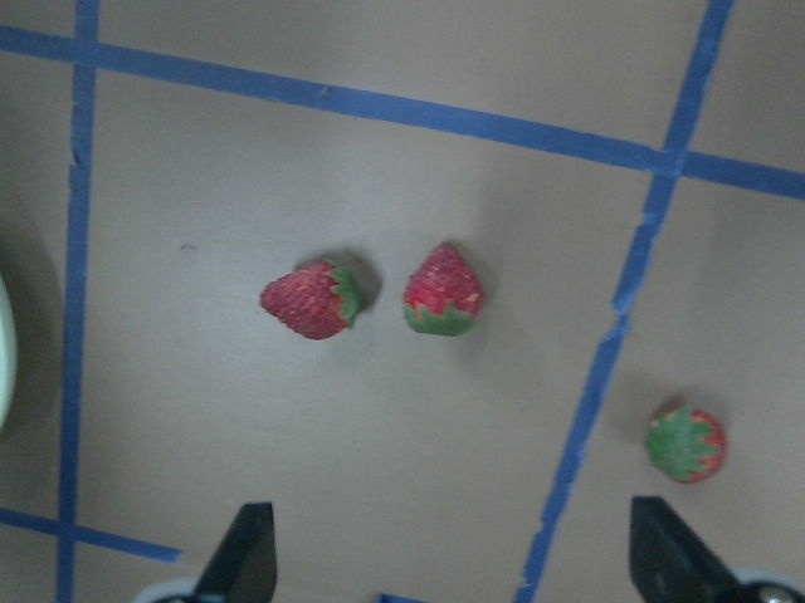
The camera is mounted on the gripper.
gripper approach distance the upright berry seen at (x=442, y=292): 0.067 metres
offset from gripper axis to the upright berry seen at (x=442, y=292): right: 0.001 metres, then up: 0.055 metres
